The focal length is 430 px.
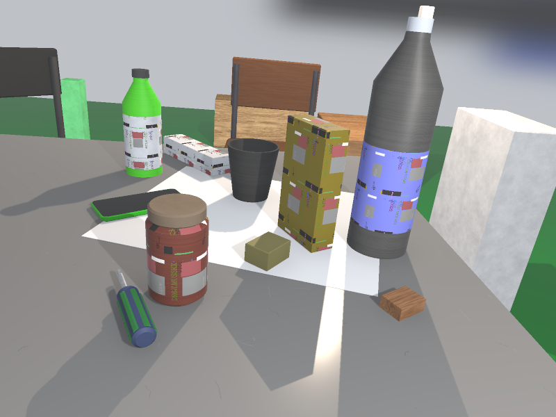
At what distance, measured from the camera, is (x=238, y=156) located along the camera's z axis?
0.711 metres

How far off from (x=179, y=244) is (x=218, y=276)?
0.367ft

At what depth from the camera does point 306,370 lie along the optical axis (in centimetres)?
39.9

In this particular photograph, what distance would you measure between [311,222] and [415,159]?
0.159 meters

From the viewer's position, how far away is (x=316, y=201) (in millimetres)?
573

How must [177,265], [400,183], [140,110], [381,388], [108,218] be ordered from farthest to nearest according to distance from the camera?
[140,110] → [108,218] → [400,183] → [177,265] → [381,388]

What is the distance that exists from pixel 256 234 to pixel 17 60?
4.817 ft

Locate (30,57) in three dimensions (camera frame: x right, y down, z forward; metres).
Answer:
(-0.936, -0.573, 1.632)

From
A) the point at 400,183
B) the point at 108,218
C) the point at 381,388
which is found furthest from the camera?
the point at 108,218

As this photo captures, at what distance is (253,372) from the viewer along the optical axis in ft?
1.285

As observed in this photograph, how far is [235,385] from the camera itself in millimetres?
376

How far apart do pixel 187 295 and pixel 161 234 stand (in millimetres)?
77

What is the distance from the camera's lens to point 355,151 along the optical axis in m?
1.979

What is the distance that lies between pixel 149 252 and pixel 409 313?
293 mm

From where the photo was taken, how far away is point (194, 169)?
880mm

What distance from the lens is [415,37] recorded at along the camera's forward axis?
0.517m

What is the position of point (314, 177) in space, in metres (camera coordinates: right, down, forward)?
(0.048, -0.041, 0.570)

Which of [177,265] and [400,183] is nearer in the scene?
[177,265]

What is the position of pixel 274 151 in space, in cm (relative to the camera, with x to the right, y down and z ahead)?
(-0.5, -9.5, 72.0)

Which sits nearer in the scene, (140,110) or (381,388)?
(381,388)

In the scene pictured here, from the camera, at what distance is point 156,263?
1.460 feet

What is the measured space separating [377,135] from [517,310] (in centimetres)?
161.7

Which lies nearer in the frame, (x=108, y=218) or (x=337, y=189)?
(x=337, y=189)
